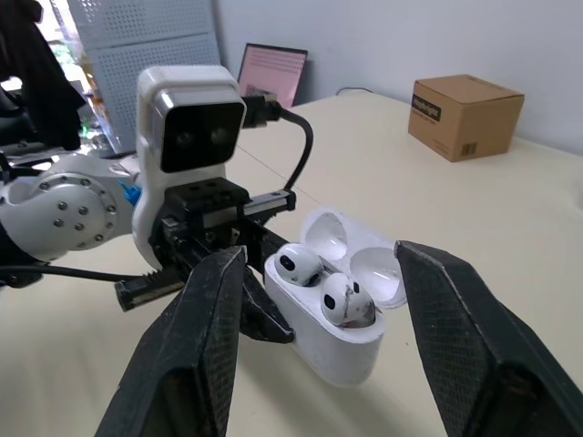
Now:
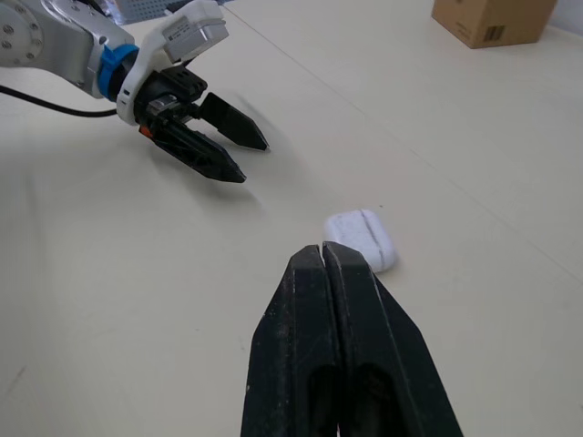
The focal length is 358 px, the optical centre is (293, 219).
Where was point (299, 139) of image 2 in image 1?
hidden
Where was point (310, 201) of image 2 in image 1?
hidden
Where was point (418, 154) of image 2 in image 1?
hidden
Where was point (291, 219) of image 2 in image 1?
hidden
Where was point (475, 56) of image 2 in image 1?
[455, 167]
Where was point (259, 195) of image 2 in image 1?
hidden
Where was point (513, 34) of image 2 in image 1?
[485, 148]
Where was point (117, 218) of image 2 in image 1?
hidden
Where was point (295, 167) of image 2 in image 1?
hidden
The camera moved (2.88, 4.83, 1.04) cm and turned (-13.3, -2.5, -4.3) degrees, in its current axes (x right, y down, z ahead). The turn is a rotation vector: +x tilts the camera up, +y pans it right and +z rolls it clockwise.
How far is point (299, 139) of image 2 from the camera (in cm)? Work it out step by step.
In image 1: hidden, so can't triangulate
Depth: about 36.0 cm
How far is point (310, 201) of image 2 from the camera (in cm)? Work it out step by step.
In image 1: hidden, so can't triangulate
Depth: about 30.0 cm
